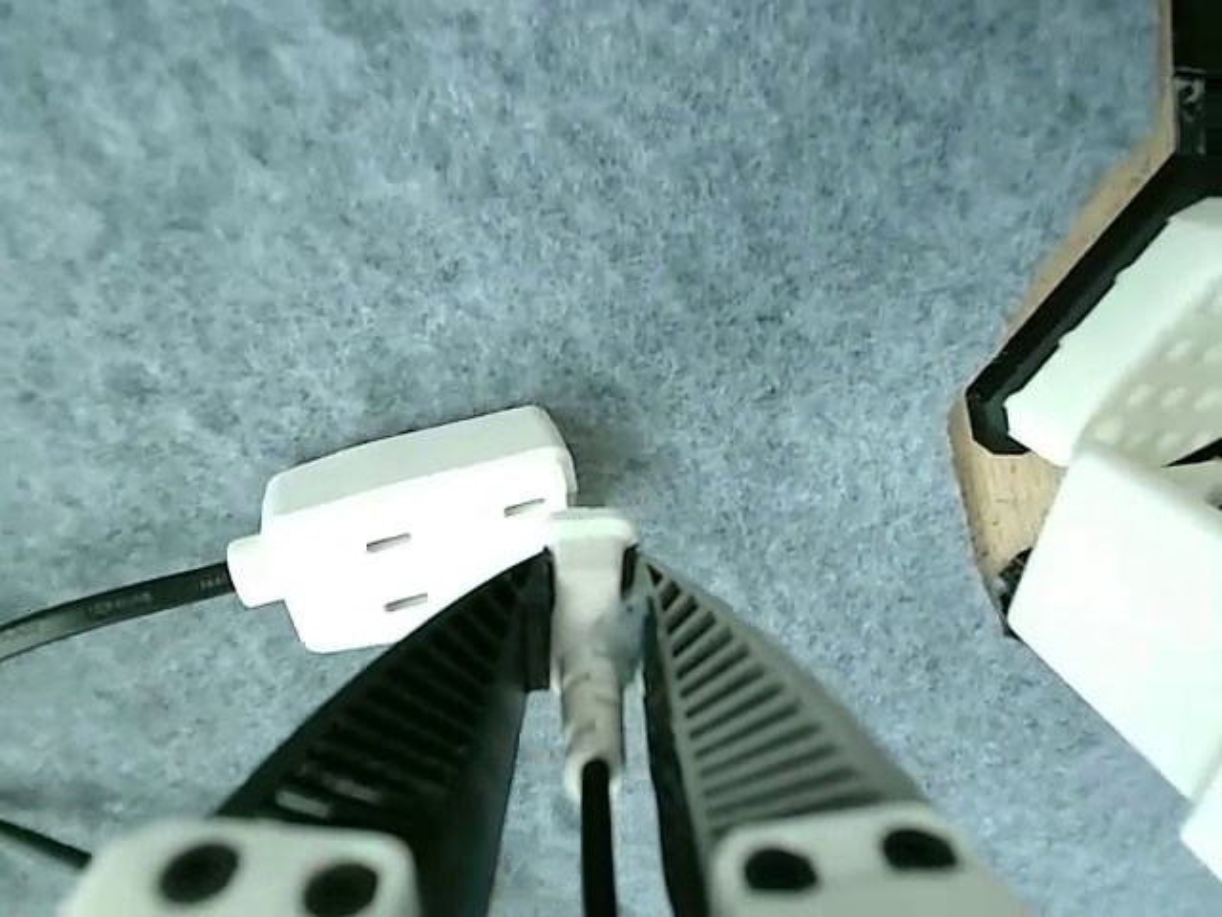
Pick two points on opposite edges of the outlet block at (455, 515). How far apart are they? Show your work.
True span ≈ 5.6 cm
Edge pixels: (237, 592), (576, 474)
Span in the image = sqrt((576 - 237)^2 + (592 - 474)^2) = 359 px
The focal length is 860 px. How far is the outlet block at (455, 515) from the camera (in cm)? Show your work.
Distance from the camera = focal length * true span / span in the image = 860 * 5.6 / 359 = 13.4 cm
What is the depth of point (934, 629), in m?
0.200
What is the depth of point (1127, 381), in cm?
15.8
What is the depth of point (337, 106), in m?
0.121
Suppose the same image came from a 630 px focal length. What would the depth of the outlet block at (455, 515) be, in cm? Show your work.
Distance from the camera = focal length * true span / span in the image = 630 * 5.6 / 359 = 9.8 cm
